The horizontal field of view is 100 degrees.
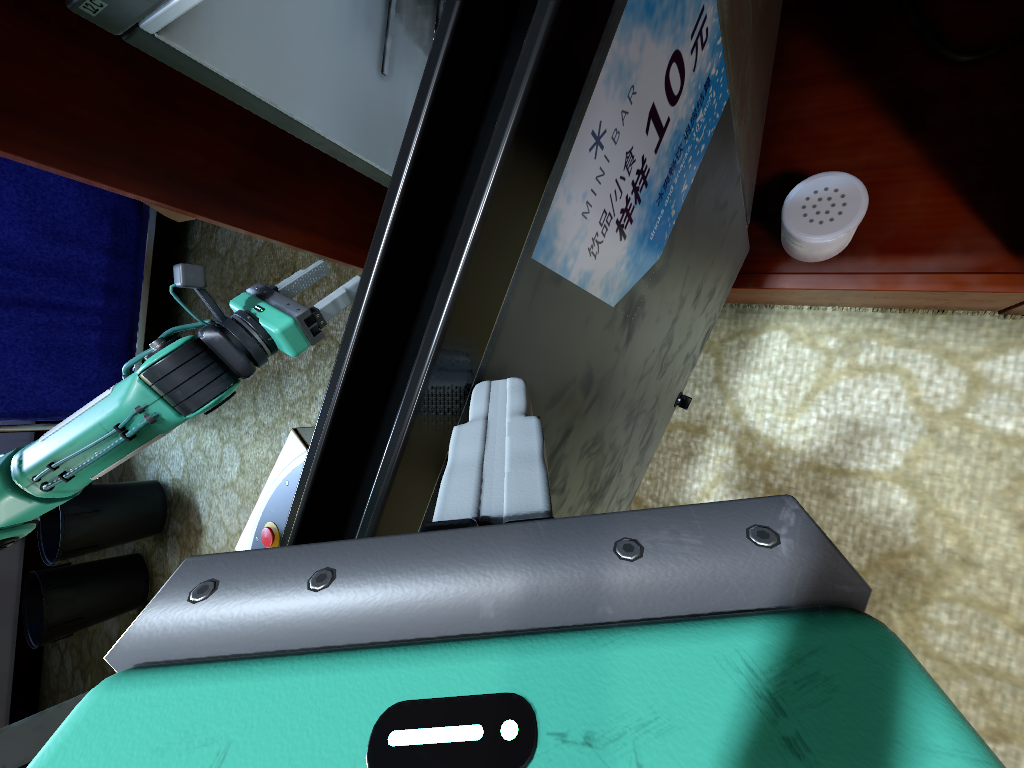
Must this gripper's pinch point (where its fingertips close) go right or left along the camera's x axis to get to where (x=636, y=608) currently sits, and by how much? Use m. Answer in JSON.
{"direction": "right", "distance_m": 0.020}

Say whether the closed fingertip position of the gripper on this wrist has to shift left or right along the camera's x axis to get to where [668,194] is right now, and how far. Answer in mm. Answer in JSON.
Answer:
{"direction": "right", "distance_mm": 90}

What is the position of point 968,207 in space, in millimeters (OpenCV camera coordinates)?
(455, -176, 431)

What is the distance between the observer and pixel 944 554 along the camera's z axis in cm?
50.3

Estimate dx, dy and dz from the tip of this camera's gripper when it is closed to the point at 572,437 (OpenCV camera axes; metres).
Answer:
(0.042, 0.027, 0.111)

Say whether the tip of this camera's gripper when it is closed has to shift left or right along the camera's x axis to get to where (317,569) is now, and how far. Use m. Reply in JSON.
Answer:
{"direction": "left", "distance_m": 0.030}

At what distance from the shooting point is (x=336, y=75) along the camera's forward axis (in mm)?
430

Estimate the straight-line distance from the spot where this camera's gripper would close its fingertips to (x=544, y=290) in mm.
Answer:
49

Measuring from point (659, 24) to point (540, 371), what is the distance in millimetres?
142

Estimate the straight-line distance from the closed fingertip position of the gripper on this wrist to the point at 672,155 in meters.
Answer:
0.162

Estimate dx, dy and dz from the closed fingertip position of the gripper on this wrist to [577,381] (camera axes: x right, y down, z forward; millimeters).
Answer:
(40, -8, 80)

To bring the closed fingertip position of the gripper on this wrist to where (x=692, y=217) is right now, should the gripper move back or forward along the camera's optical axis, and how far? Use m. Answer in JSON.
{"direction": "forward", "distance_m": 0.125}

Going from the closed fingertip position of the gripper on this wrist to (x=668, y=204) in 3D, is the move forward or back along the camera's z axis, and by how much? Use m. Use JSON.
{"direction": "forward", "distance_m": 0.080}

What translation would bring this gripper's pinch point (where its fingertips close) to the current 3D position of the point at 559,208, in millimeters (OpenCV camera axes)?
(21, -72, -5)

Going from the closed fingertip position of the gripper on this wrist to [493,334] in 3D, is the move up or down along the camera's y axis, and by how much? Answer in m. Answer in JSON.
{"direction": "up", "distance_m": 0.025}

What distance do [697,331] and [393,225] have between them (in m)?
0.390

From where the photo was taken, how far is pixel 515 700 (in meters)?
0.050

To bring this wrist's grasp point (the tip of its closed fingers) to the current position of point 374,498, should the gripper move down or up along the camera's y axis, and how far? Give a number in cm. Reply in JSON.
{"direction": "down", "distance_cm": 3.2}

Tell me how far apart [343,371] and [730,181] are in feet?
1.053

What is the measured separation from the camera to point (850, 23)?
48.5 centimetres
